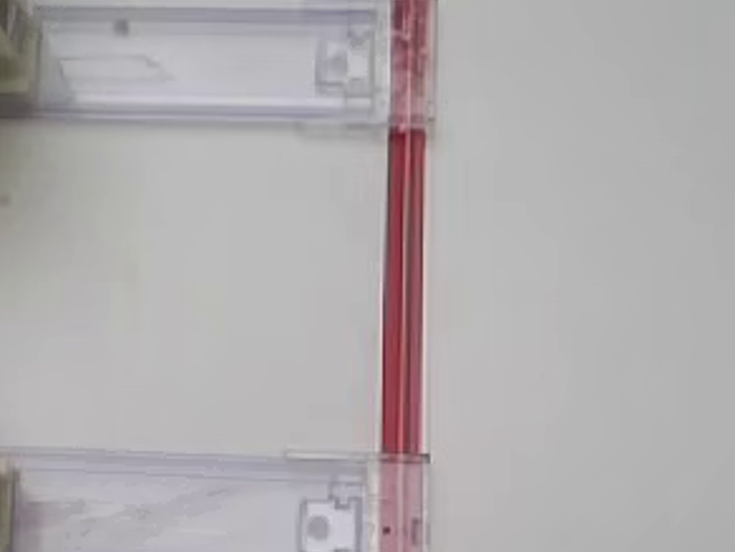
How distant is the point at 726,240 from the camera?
0.333 metres

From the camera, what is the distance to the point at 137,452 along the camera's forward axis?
12.11 inches

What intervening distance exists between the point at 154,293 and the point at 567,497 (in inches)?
4.65

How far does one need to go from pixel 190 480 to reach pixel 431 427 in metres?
0.063

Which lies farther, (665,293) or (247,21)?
(247,21)

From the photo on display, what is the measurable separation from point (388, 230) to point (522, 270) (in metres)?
0.036

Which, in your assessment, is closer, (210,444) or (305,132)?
(210,444)

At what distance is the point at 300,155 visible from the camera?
33.7cm

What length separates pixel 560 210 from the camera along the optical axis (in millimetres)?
334

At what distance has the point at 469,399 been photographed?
317 mm

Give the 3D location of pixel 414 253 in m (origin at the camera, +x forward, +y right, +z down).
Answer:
(0.329, 0.012, -0.006)

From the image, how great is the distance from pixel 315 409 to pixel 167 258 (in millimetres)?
57

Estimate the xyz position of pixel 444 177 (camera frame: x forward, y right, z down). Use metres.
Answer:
(0.336, 0.020, -0.026)

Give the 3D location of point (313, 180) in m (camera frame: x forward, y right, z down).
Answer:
(0.335, -0.015, -0.026)

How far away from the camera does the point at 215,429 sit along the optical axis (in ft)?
1.021

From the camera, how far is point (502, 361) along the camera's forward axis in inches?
12.60

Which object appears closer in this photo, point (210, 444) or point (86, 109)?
point (210, 444)

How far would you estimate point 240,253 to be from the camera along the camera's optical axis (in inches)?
12.88

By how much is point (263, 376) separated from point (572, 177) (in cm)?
9.8

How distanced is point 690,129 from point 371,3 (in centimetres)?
9.3

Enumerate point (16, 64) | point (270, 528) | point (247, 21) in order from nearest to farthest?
point (270, 528)
point (16, 64)
point (247, 21)

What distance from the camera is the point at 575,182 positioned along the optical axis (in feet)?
1.104

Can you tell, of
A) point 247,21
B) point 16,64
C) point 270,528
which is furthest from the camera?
point 247,21
